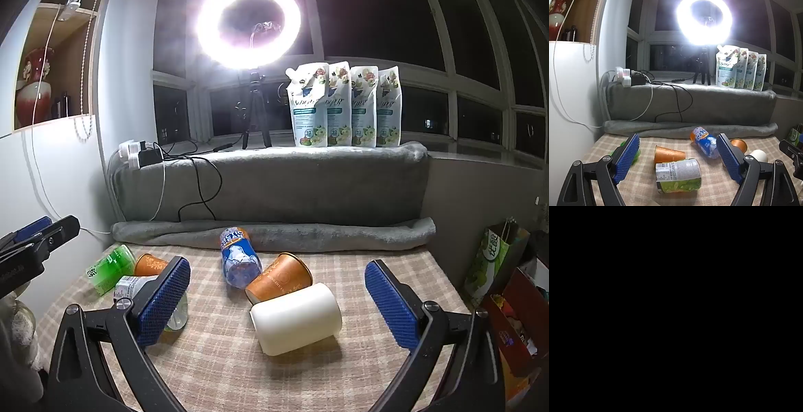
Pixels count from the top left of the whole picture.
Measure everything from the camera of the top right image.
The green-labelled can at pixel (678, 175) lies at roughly 207 mm from the camera.
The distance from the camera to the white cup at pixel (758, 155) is 242 mm.
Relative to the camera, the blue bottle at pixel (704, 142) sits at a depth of 351 mm.
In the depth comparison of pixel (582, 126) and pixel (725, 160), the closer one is pixel (725, 160).
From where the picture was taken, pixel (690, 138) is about 427 mm away.
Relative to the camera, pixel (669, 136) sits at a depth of 448 mm.
